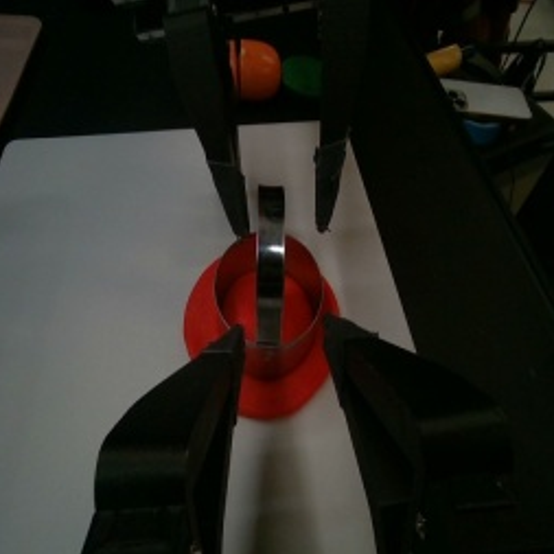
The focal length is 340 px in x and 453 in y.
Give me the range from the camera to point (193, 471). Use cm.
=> ~7.3cm.
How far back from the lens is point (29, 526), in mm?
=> ~163mm.
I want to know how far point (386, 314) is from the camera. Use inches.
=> ~8.9in.
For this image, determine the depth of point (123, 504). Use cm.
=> ~6.9cm.
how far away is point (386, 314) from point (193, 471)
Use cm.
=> ~17.7cm.
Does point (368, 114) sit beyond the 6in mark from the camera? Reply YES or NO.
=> YES.
